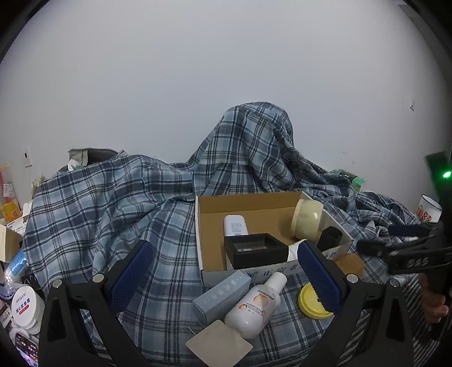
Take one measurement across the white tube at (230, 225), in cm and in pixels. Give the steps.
Physical span ≈ 4.0 cm
Endpoints: (223, 226), (245, 224)
Apparent span = sqrt((245 - 223)^2 + (226 - 224)^2) = 22 px
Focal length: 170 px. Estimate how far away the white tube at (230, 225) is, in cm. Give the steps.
Distance = focal length * physical span / apparent span = 170 * 4.0 / 22 = 30.9 cm
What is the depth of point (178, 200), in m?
0.350
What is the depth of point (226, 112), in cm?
33.8
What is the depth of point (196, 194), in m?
0.364
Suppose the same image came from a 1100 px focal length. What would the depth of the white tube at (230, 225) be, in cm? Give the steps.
Distance = focal length * physical span / apparent span = 1100 * 4.0 / 22 = 200.0 cm
